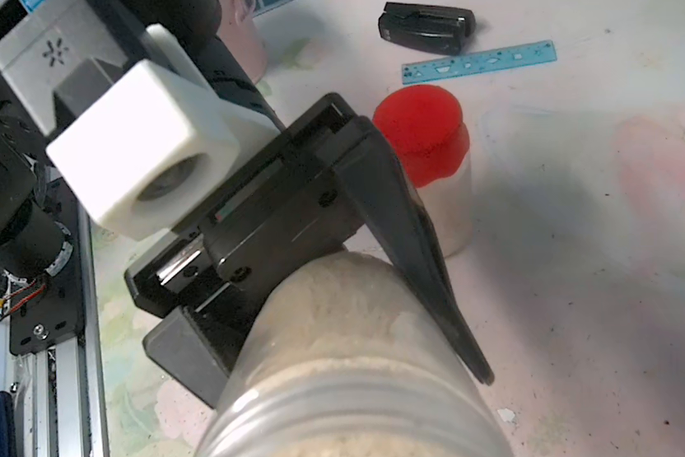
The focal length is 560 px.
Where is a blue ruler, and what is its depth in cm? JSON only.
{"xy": [521, 55], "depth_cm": 60.2}
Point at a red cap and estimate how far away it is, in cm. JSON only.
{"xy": [417, 120], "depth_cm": 40.0}
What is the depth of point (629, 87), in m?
0.552
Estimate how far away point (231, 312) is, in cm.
20.1
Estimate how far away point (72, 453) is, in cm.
46.3
